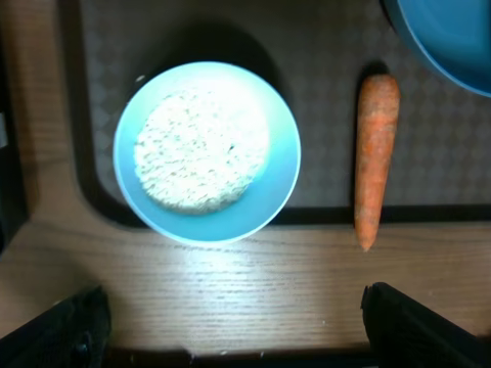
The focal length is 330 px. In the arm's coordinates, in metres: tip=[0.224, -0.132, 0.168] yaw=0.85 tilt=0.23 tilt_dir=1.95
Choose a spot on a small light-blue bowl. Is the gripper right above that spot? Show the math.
Small light-blue bowl: at (223, 226)
Spot straight below the gripper: (210, 176)
Error right in the picture ≈ 0.009 m
Error up in the picture ≈ -0.032 m
Picture right, in the arm's axes = (cos(yaw), sin(yaw)) = (cos(0.85), sin(0.85)) = (0.660, 0.751)
Picture up, in the arm's axes = (-sin(yaw), cos(yaw)) = (-0.751, 0.660)
Move = error right × picture right + error up × picture up = 0.009 × (0.660, 0.751) + (-0.032) × (-0.751, 0.660) = (0.030, -0.014) m
Target = tip + move = (0.224, -0.132) + (0.030, -0.014) = (0.254, -0.146) m
Length of the move = √(0.030² + (-0.014)²) = 0.033 m
Lined up (within 0.02 m)? 0.033 ≥ 0.02, so no
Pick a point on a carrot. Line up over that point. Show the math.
Carrot: at (380, 91)
Spot straight below the gripper: (210, 176)
Error right in the picture ≈ 0.119 m
Error up in the picture ≈ 0.063 m
Picture right, in the arm's axes = (cos(yaw), sin(yaw)) = (cos(0.85), sin(0.85)) = (0.660, 0.751)
Picture up, in the arm's axes = (-sin(yaw), cos(yaw)) = (-0.751, 0.660)
Move = error right × picture right + error up × picture up = 0.119 × (0.660, 0.751) + 0.063 × (-0.751, 0.660) = (0.031, 0.131) m
Target = tip + move = (0.224, -0.132) + (0.031, 0.131) = (0.255, -0.001) m
Length of the move = √(0.031² + 0.131²) = 0.135 m
Lined up already (within 0.02 m)? 0.135 ≥ 0.02, so no
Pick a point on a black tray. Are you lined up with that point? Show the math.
Black tray: at (466, 168)
Spot straight below the gripper: (210, 176)
Error right in the picture ≈ 0.218 m
Error up in the picture ≈ 0.002 m
Picture right, in the arm's axes = (cos(yaw), sin(yaw)) = (cos(0.85), sin(0.85)) = (0.660, 0.751)
Picture up, in the arm's axes = (-sin(yaw), cos(yaw)) = (-0.751, 0.660)
Move = error right × picture right + error up × picture up = 0.218 × (0.660, 0.751) + 0.002 × (-0.751, 0.660) = (0.142, 0.165) m
Target = tip + move = (0.224, -0.132) + (0.142, 0.165) = (0.366, 0.033) m
Length of the move = √(0.142² + 0.165²) = 0.218 m
Lined up (within 0.02 m)? 0.218 ≥ 0.02, so no
